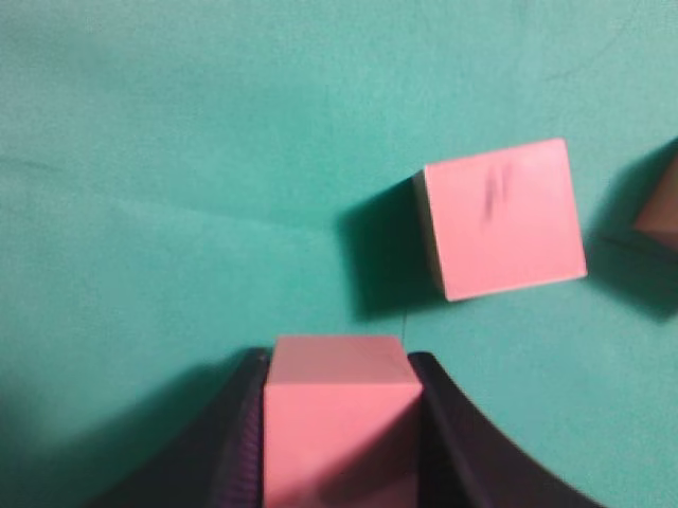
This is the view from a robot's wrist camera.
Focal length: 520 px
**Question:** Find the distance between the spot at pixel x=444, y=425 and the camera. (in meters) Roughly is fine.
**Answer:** ~0.08 meters

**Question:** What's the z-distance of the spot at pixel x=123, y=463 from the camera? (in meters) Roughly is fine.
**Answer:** ~0.15 meters

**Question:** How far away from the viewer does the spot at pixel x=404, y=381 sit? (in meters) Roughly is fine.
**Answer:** ~0.10 meters

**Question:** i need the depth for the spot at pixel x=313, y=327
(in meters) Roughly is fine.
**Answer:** ~0.15 meters

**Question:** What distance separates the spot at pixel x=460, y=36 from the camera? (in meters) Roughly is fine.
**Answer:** ~0.15 meters

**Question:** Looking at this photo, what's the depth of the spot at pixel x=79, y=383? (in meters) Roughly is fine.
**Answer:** ~0.15 meters

